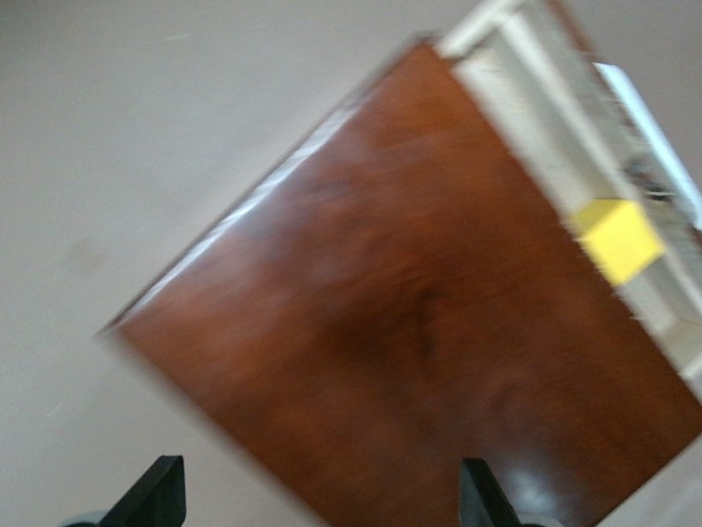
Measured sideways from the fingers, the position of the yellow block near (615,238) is 0.21 m to the right.
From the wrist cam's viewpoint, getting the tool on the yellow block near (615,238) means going up.
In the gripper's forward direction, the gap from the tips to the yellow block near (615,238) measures 0.19 m.
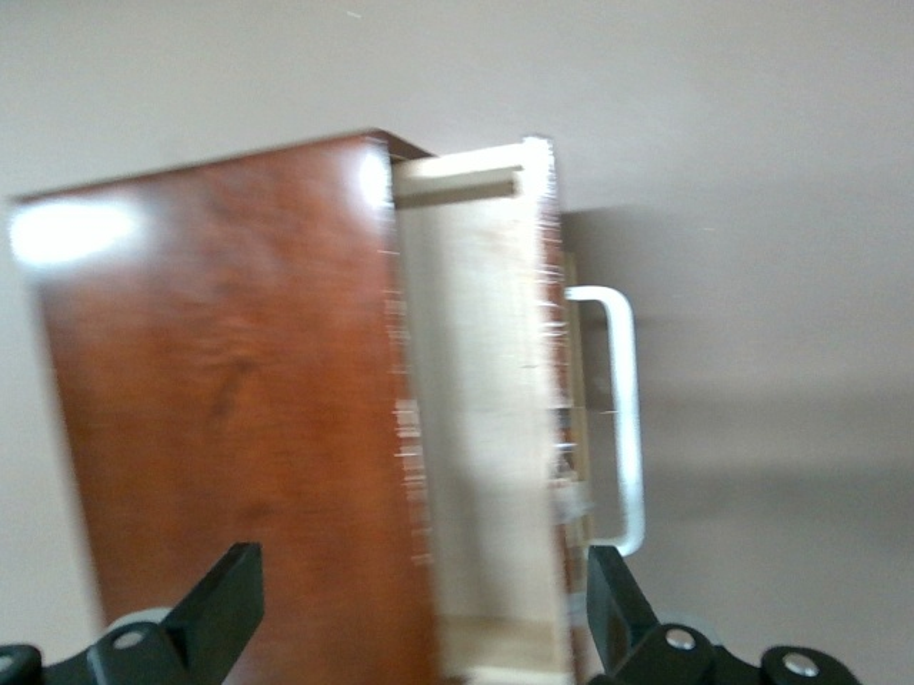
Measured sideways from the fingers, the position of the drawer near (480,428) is 0.02 m to the right.
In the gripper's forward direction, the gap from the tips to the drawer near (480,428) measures 0.19 m.
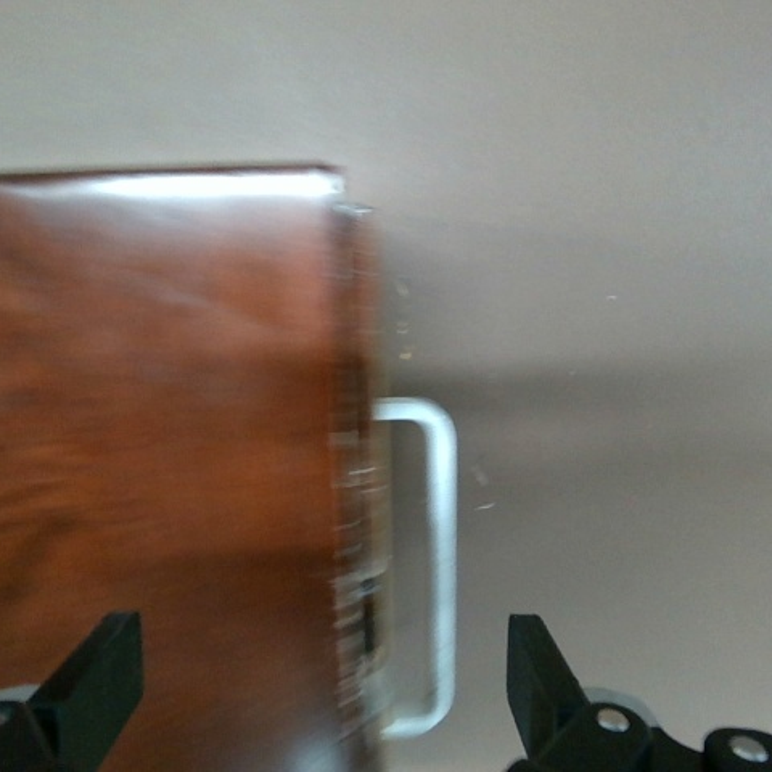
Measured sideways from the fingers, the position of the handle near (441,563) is 0.07 m to the right.
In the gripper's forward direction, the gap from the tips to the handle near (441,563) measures 0.28 m.
